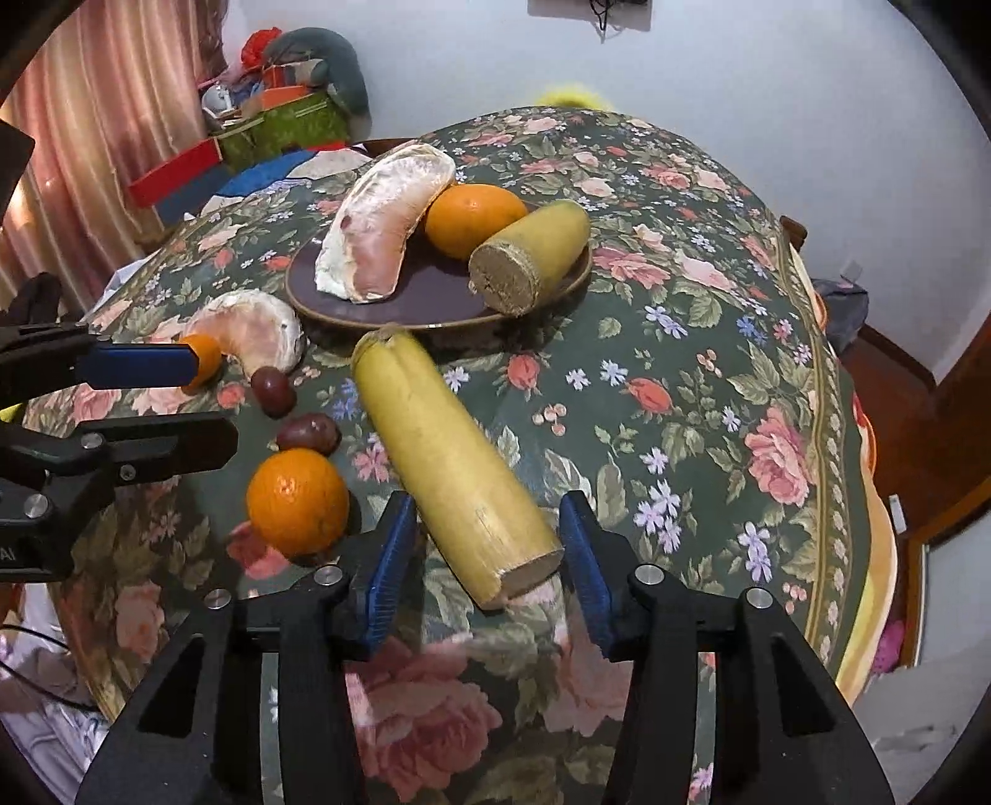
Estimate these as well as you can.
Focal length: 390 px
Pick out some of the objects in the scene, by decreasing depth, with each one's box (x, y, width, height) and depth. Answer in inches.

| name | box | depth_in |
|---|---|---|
| green box | [252, 92, 97, 69] | 44.2 |
| green box | [214, 115, 50, 57] | 41.9 |
| brown plate | [286, 231, 306, 100] | 8.4 |
| orange fruit | [425, 184, 103, 76] | 7.9 |
| peeled pomelo segment | [315, 142, 141, 161] | 7.8 |
| peeled pomelo segment | [183, 290, 124, 88] | 7.3 |
| yellow sugarcane piece | [469, 200, 121, 116] | 5.7 |
| orange fruit | [246, 448, 103, 109] | 4.3 |
| yellow sugarcane piece | [351, 325, 212, 284] | 4.1 |

